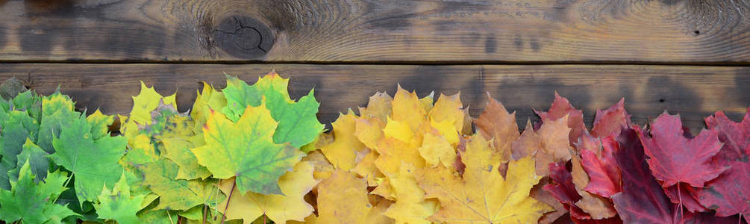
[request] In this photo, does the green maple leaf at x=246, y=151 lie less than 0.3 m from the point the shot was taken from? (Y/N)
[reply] N
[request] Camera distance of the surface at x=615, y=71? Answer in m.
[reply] 0.895 m
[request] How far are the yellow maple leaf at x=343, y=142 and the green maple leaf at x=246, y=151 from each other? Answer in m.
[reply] 0.140 m
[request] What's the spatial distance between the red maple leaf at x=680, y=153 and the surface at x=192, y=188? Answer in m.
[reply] 0.557 m
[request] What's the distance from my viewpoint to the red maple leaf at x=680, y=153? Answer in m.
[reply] 0.703 m
